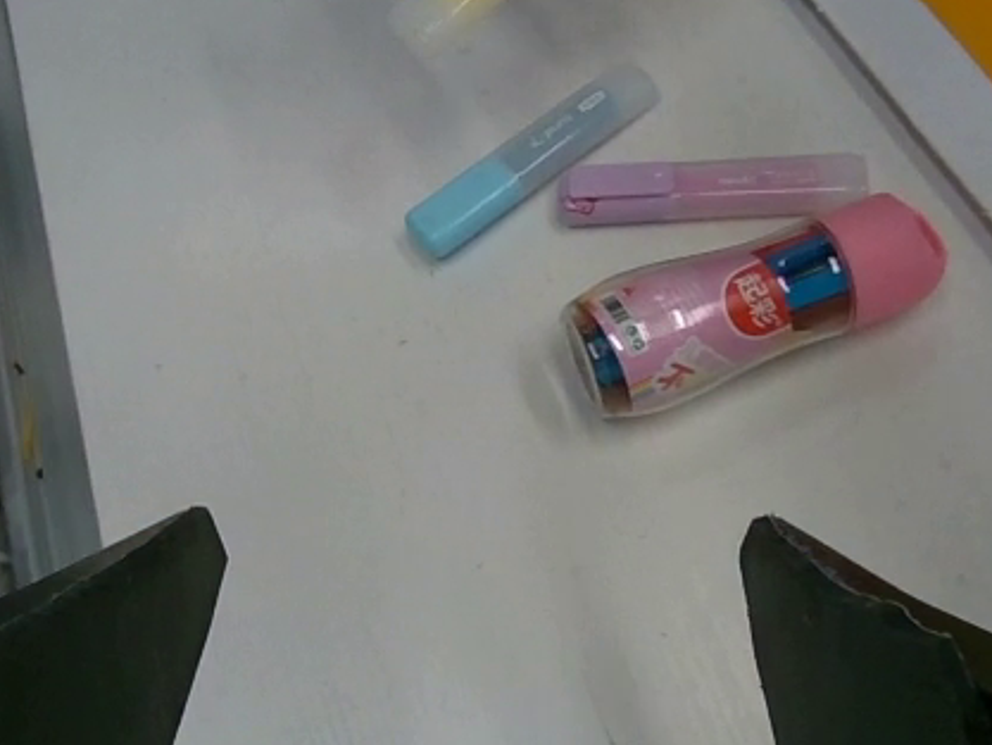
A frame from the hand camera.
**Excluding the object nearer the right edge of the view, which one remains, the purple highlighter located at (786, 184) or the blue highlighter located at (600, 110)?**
the blue highlighter

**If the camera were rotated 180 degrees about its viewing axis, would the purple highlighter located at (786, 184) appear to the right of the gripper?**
no

